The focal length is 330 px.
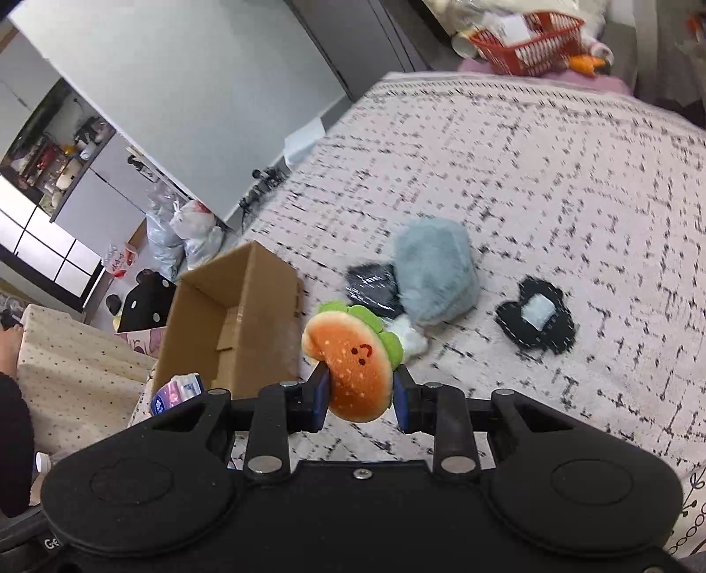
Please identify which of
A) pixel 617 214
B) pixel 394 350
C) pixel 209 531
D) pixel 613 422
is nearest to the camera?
pixel 209 531

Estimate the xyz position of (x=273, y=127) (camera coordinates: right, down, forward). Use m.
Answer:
(-0.407, -0.747, 1.339)

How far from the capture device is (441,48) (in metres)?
0.575

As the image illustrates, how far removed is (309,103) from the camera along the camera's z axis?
1.402 m

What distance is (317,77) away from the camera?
53.25 inches

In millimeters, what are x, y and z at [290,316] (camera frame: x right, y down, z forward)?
(-79, 29, 358)

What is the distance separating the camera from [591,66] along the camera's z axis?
0.342 meters

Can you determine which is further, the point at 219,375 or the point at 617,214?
the point at 219,375

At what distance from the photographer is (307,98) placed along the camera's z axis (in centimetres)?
137.9

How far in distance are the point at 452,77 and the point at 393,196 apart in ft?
0.912

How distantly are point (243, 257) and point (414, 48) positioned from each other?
0.596m

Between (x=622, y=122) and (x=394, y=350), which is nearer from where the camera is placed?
(x=394, y=350)

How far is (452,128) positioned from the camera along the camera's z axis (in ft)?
1.344

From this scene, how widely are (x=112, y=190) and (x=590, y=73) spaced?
263.7 cm

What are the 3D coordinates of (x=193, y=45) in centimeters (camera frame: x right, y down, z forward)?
(-67.5, -97.5, 90.8)

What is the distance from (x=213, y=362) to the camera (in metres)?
0.412

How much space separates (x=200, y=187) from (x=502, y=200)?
1294mm

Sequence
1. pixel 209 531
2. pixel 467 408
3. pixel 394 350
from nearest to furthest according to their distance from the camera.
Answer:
pixel 209 531, pixel 467 408, pixel 394 350

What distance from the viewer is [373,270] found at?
1.134 ft

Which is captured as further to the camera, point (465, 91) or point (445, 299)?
point (465, 91)

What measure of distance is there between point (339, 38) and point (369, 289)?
1383 mm

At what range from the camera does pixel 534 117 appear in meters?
0.354

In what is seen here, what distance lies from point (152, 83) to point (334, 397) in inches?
54.48
